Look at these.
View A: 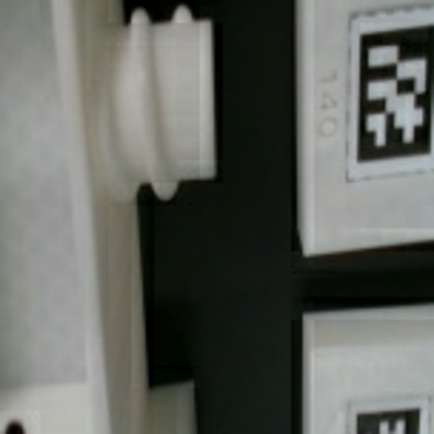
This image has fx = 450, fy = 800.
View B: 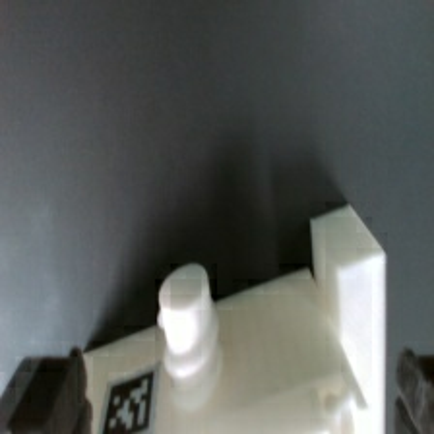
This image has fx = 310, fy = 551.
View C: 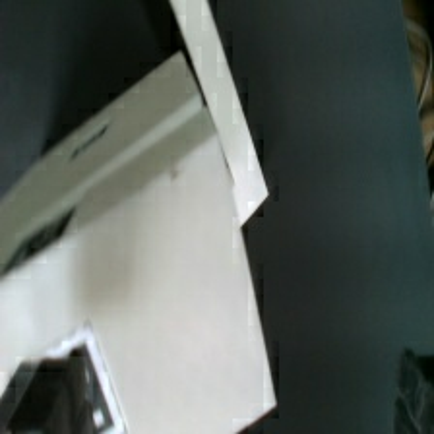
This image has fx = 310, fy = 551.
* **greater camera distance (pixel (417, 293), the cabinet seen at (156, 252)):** pixel (417, 293)
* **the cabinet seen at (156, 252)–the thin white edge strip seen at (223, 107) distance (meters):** 0.15
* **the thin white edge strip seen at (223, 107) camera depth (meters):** 0.22
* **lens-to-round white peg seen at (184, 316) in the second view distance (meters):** 0.12
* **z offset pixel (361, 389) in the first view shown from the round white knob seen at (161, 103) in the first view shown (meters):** 0.04
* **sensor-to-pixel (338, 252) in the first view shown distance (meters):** 0.14
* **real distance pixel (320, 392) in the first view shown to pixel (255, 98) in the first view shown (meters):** 0.05
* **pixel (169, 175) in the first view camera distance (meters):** 0.10
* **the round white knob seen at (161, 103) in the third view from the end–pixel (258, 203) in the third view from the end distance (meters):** 0.05
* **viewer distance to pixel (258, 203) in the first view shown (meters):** 0.14
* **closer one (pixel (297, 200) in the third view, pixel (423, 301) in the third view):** pixel (297, 200) in the third view
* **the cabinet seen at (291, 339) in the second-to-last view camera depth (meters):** 0.13
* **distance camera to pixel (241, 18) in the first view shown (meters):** 0.13
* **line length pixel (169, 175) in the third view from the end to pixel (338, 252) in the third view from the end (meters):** 0.07
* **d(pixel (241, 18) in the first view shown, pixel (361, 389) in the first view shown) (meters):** 0.07
